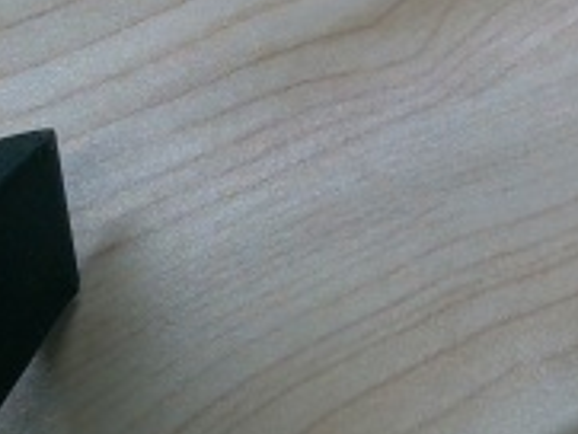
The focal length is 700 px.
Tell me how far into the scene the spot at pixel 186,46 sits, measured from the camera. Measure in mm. 132
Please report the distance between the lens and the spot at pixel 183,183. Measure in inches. 4.8
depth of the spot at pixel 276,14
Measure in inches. 5.3
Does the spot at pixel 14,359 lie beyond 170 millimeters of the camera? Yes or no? No
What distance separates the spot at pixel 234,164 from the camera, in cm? 12.3
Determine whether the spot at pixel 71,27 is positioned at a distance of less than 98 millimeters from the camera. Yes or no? No
